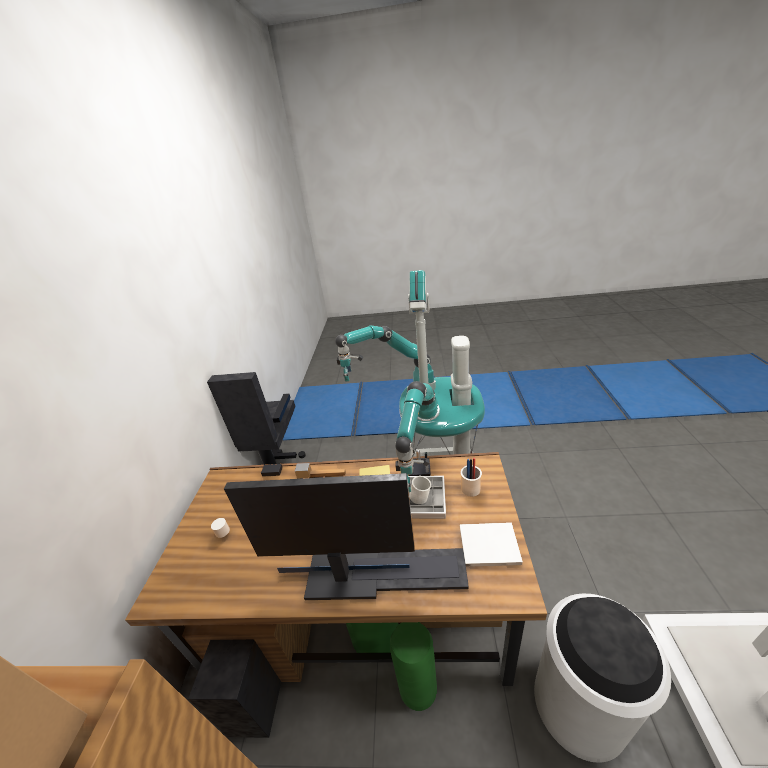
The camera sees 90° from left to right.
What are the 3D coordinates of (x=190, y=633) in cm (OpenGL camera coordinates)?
(-84.4, -108.8, -165.3)

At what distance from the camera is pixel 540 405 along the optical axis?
344.0cm

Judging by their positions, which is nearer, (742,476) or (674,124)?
(742,476)

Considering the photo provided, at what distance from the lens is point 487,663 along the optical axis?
1862 millimetres

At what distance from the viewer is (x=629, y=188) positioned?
467.4 centimetres

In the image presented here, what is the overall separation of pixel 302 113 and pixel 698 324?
5.172 m

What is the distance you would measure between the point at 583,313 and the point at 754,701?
4.169 meters

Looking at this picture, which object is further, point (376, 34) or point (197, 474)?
point (376, 34)

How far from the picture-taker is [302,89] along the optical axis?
425.8 cm

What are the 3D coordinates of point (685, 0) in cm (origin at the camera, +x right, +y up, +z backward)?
(298.6, 379.8, -375.6)

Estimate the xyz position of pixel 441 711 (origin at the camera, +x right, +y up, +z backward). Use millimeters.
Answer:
(262, -1493, -1729)

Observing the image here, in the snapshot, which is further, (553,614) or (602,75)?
(602,75)

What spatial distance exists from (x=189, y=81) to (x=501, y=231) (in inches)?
149.95

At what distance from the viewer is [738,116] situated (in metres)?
4.245

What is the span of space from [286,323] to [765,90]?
5.745 m

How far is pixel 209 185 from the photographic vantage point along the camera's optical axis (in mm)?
2560

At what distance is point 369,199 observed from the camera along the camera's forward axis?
485.2 centimetres

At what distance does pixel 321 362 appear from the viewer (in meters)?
4.610

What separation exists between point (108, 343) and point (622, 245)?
18.962ft

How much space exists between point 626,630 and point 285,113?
5401mm

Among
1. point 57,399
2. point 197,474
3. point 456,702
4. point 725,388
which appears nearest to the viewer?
point 57,399

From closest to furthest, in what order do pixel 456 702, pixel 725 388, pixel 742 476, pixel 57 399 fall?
pixel 57 399 < pixel 456 702 < pixel 742 476 < pixel 725 388

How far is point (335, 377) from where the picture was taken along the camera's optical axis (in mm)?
4281
